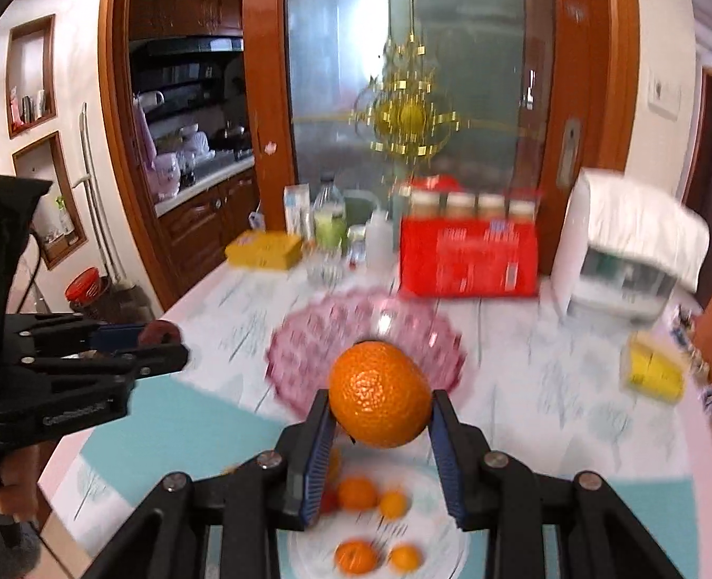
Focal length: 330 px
### Along the viewing direction, how far away is pixel (608, 107), in mm? A rough figure will do. Format: JSON
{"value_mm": 416}

### between pixel (602, 452) and pixel (246, 219) which is further from camera
Format: JSON
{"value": "pixel (246, 219)"}

### does the camera sit more than 1000 mm from pixel (479, 379)
Format: JSON
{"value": false}

### Relative to the camera, is pixel (134, 429) farther off than pixel (196, 170)? Format: JSON
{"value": false}

### What's the depth to pixel (605, 102), in mm? A rough figure will do. Format: JSON
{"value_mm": 415}

### Any idea how far pixel (479, 379) is from pixel (602, 452), in mm? A rough figure will do. Format: JSON
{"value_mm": 232}

### Straight-line distance, pixel (605, 102) to pixel (246, 219), in mm? A rough figure will do. Format: JSON
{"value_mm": 1887}

